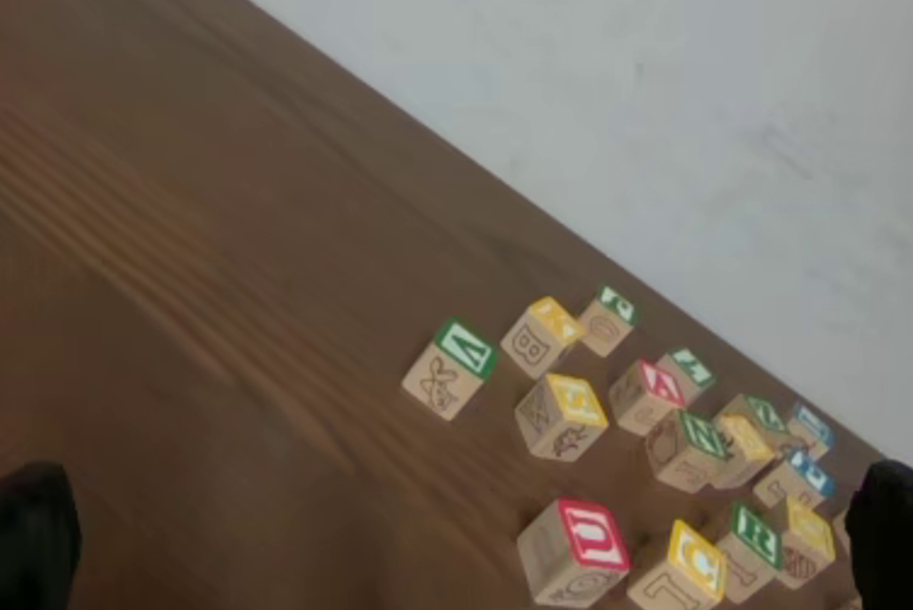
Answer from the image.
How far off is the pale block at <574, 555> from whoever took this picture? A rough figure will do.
around 31cm
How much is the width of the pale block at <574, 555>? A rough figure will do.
around 4cm
